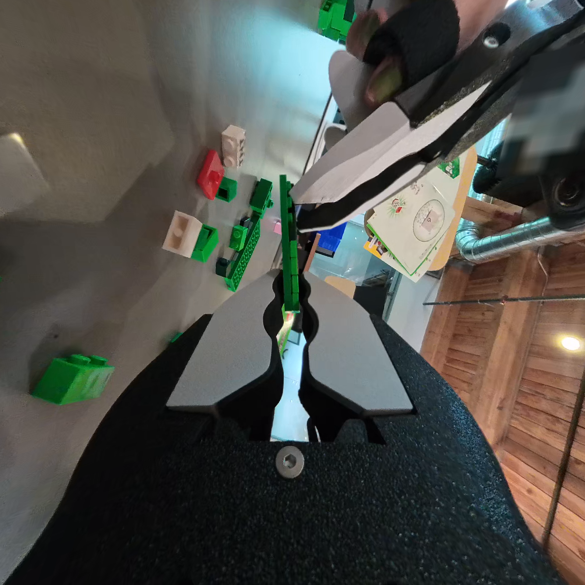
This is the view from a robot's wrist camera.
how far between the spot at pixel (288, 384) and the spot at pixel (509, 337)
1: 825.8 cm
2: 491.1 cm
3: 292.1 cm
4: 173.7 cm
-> 3
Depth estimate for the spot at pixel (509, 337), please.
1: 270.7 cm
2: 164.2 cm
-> 1
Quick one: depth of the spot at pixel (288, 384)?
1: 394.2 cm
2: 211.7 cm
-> 1
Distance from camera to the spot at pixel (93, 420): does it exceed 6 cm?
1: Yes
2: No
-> 1
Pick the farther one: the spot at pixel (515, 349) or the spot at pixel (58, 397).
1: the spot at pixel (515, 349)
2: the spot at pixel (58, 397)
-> 1
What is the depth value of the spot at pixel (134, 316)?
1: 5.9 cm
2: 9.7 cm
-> 2
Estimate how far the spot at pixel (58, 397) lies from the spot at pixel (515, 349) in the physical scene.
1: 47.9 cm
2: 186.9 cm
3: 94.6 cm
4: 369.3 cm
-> 4
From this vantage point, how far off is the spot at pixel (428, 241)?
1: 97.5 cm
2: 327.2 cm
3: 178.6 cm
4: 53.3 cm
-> 4
